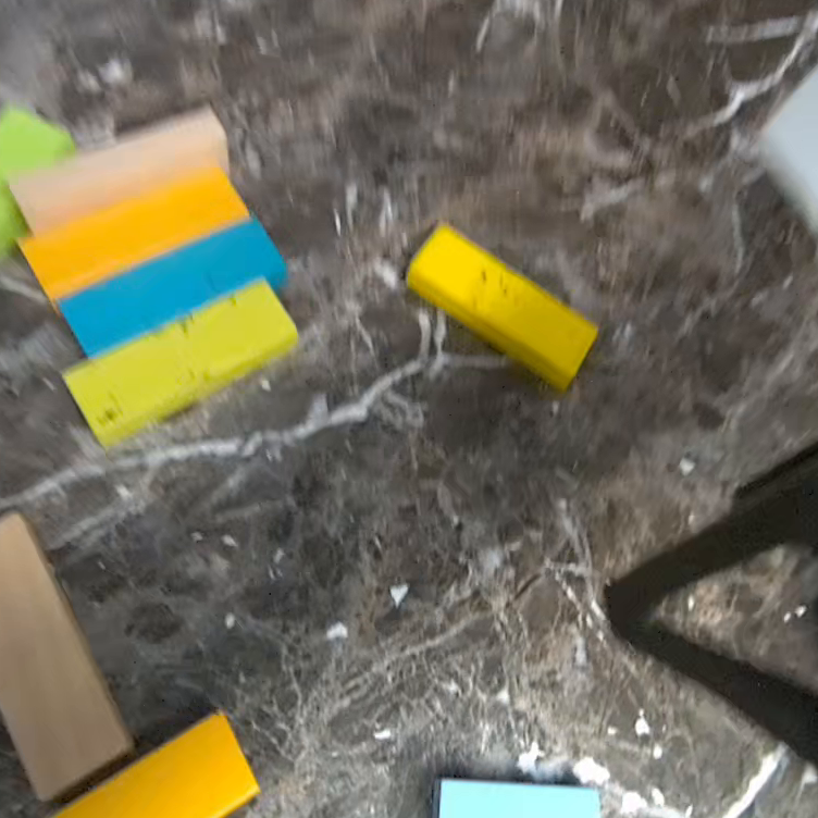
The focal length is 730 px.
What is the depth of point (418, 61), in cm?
40.8
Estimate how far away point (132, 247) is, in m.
0.315
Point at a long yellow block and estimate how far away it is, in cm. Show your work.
Position in the image: (462, 279)
Edges: (418, 251), (582, 362)
Span in the image = √((582 − 418)² + (362 − 251)²) = 198 px
Physical span ≈ 9.1 cm
Distance from the camera = focal length × physical span / span in the image = 730 × 9.1 / 198 = 33.6 cm
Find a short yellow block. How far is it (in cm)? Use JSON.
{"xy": [173, 795], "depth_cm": 24.0}
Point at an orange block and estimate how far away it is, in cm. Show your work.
Position in the image: (93, 247)
Edges: (33, 272), (235, 192)
Span in the image = √((235 − 33)² + (272 − 192)²) = 217 px
Physical span ≈ 9.0 cm
Distance from the camera = focal length × physical span / span in the image = 730 × 9.0 / 217 = 30.3 cm
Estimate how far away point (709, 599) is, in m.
0.326
